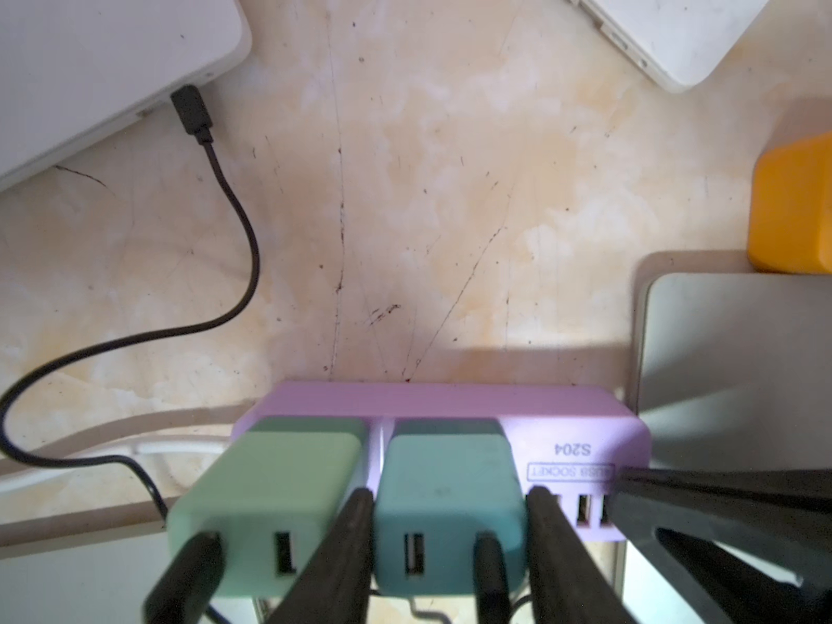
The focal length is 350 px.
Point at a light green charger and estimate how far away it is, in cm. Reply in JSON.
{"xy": [274, 488], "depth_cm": 9.4}
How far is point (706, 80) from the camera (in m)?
0.14
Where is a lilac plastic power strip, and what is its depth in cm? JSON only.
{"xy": [575, 434], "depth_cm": 13.2}
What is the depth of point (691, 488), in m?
0.12
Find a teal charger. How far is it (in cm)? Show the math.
Location: (451, 492)
Opposite edges: (375, 507), (525, 507)
Size in the image = 525 - 375 = 150 px
Real size ~ 3.7 cm
Depth = focal length * real size / size in the image = 350 * 3.7 / 150 = 8.6 cm
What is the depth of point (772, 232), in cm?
14.2
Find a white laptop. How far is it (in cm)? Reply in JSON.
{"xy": [55, 70], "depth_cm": 13.2}
